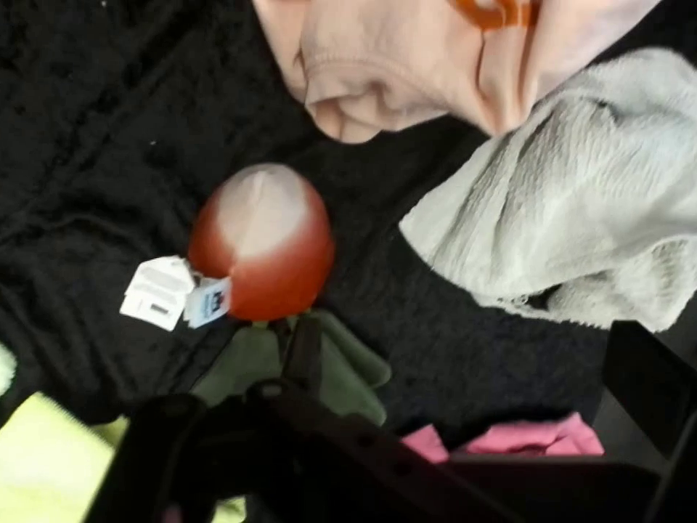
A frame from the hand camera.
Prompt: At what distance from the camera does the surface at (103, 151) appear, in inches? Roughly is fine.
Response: The camera is 11 in from the surface at (103, 151).

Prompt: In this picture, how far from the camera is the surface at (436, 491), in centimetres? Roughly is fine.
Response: Roughly 8 cm from the viewpoint.

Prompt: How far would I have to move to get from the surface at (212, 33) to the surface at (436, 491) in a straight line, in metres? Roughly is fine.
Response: It comes to 0.27 m.

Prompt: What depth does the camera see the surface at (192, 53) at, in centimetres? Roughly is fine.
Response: Its depth is about 28 cm.

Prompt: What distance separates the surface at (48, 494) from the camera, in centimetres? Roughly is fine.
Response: Roughly 31 cm.

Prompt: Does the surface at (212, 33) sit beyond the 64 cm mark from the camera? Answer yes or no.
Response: No.

